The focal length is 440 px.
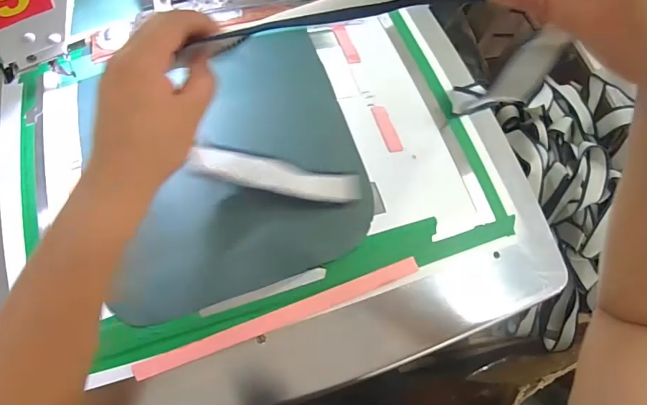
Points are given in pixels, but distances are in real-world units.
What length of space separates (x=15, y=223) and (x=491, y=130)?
54.6 centimetres

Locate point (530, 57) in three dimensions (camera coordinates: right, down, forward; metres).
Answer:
(0.160, -0.119, 0.310)

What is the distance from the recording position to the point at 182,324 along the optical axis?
14.35 inches

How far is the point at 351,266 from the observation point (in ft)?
1.36

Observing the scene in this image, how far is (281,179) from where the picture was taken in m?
0.42

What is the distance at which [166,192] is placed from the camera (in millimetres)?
390

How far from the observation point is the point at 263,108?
0.45 m

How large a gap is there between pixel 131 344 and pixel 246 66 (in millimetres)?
301

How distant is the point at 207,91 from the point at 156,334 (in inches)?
8.79

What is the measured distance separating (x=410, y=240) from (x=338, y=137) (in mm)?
130

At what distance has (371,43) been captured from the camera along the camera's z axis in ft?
1.74

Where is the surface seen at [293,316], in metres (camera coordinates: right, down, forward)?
(-0.027, 0.101, 0.384)

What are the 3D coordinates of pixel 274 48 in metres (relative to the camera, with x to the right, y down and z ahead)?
(-0.056, -0.177, 0.484)

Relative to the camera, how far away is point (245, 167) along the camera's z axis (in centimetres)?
40.8

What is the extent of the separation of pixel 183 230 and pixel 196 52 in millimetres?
183

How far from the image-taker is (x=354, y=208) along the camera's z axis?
0.44 meters

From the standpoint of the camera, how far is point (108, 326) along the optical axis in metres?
0.35
